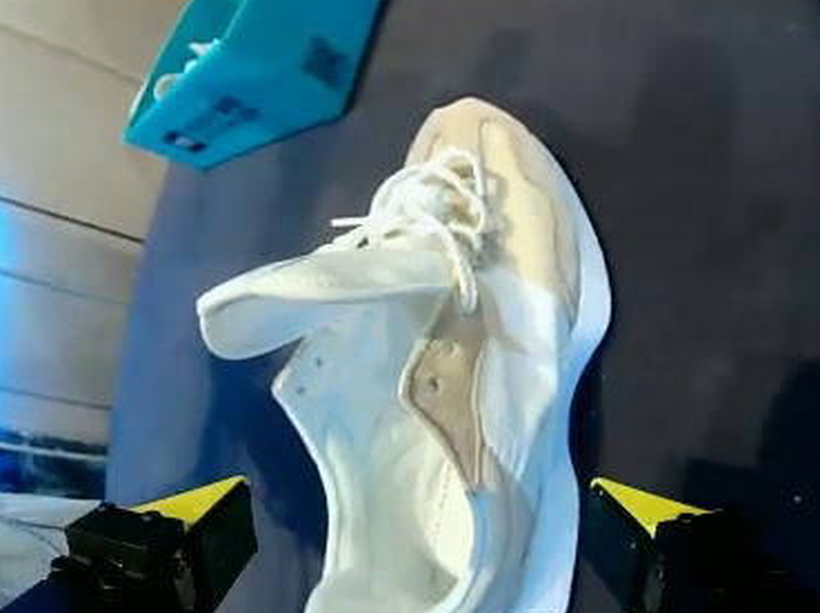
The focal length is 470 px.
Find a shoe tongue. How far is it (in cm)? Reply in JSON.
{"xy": [367, 280], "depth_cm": 13.4}
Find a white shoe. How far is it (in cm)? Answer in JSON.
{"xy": [450, 320], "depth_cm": 16.1}
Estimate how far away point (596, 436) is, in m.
0.214
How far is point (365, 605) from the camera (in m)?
0.161
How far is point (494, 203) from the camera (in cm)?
20.5
